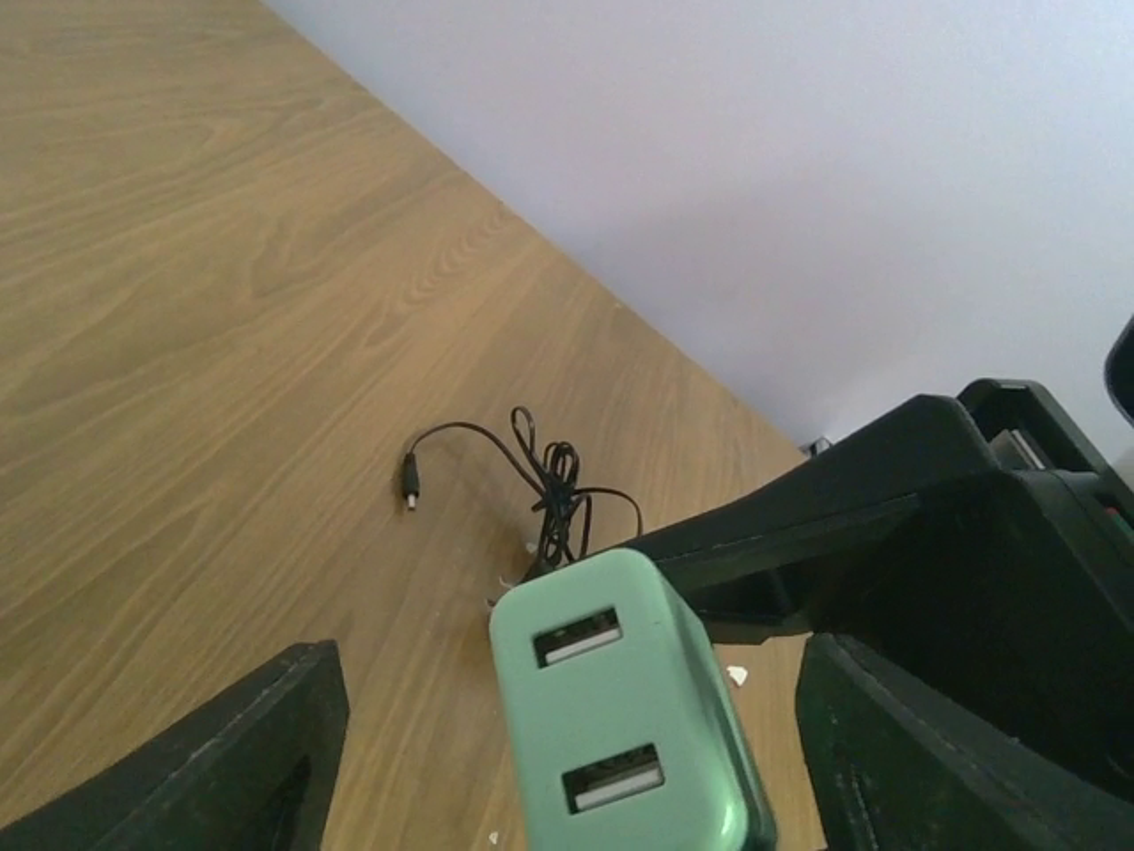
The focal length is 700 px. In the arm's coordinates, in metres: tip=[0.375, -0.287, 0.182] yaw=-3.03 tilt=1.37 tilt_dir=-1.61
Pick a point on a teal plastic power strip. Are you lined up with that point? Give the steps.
Teal plastic power strip: pixel (631, 754)
Where the gripper would land if lowered vertically: (569, 682)
Offset right in the image ~ 0.004 m
Offset up in the image ~ -0.011 m
Image right, in the arm's axes = (cos(yaw), sin(yaw)) = (cos(-3.03), sin(-3.03)) = (-0.994, -0.111)
Image up, in the arm's axes = (-sin(yaw), cos(yaw)) = (0.111, -0.994)
Move = offset right * image right + offset up * image up = 0.004 * (-0.994, -0.111) + (-0.011) * (0.111, -0.994) = (-0.005, 0.010) m
Goal = tip + move = (0.375, -0.287) + (-0.005, 0.010) = (0.370, -0.277) m
Length of the move = sqrt((-0.005)**2 + 0.010**2) = 0.011 m
Lined up (within 0.02 m)? 0.011 < 0.02, so yes
